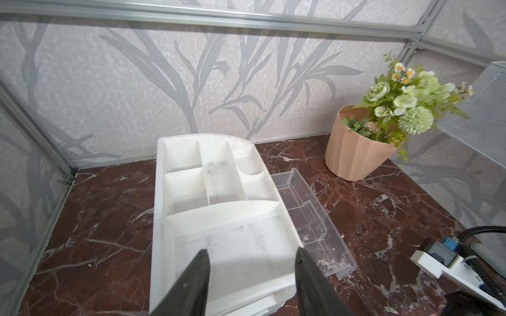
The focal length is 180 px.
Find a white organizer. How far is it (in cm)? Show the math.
Position in the image: (220, 210)
Edge pixels: (153, 222), (295, 229)
Size in pixels = sqrt((295 - 153)^2 + (229 - 222)^2) = 142 px
True size ≈ 17.8 cm
Distance = focal length * true size / size in pixels = 180 * 17.8 / 142 = 22.6 cm
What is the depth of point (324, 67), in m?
0.643
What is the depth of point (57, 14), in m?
0.345
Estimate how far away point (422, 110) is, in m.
0.408
